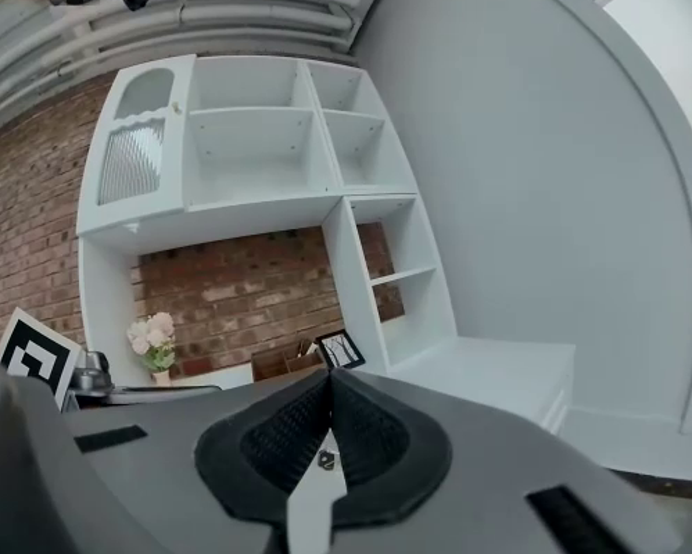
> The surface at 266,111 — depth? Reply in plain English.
20.1 inches from the camera.
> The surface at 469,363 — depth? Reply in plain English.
18.7 inches from the camera.
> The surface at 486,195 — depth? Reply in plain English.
27.7 inches from the camera.
